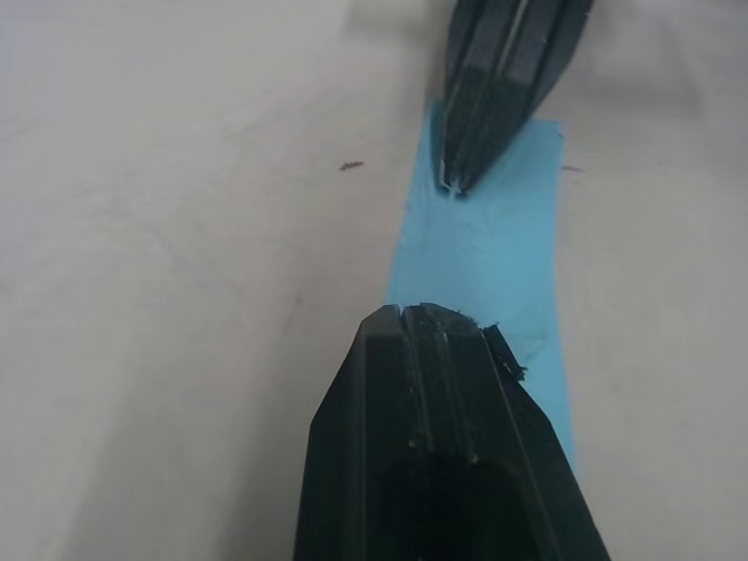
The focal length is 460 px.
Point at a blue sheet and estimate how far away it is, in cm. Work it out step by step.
Position in the image: (473, 254)
Edges: (388, 288), (553, 283)
Size in the image = √((553 - 388)² + (288 - 283)²) = 165 px
Actual size ≈ 4.0 cm
Distance from the camera = focal length · actual size / size in the image = 460 · 4.0 / 165 = 11.2 cm
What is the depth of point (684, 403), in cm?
9.8
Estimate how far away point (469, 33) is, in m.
0.114
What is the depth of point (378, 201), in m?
0.127
